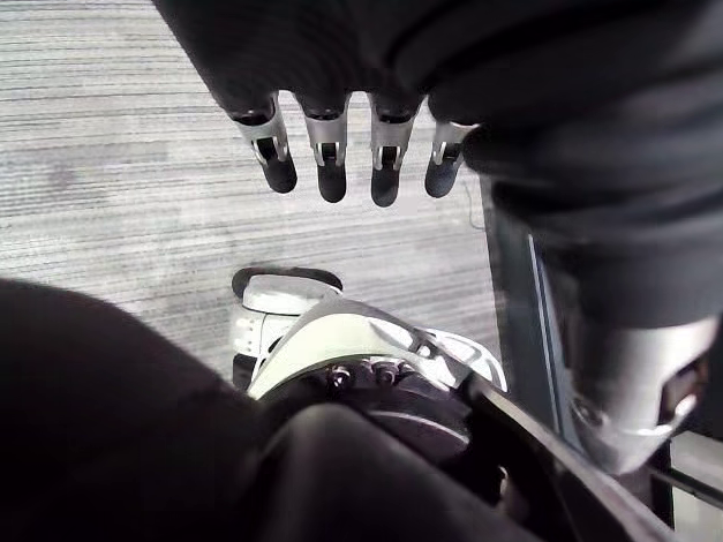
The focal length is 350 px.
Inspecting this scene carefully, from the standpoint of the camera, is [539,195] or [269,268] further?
[269,268]

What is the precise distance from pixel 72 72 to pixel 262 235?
36.9cm

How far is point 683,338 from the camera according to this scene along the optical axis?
71 millimetres

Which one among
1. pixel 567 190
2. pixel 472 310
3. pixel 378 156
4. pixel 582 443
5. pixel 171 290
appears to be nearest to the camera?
pixel 567 190

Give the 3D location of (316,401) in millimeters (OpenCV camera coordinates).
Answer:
(-15, 43, 114)

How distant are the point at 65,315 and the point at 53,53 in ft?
2.369

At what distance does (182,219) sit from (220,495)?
60.7 cm

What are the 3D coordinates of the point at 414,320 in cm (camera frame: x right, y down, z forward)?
(10.5, 9.6, 67.7)

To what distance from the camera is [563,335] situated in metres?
0.089

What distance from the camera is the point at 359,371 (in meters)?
0.126

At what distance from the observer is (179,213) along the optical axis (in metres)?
0.586

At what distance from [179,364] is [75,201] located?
0.642 meters

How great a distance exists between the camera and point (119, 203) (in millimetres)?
566

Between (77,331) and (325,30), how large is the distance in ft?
0.240

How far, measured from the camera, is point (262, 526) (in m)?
0.055

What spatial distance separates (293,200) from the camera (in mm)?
632

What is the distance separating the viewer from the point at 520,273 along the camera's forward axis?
25.34 inches

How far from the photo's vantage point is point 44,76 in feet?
1.791

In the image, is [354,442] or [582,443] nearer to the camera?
[354,442]

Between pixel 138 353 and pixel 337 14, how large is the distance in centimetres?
7.2

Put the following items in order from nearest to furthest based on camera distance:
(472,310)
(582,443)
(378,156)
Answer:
(582,443), (378,156), (472,310)

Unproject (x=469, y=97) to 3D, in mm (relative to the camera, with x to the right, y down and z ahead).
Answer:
(19, -30, 62)

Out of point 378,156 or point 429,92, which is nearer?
point 429,92
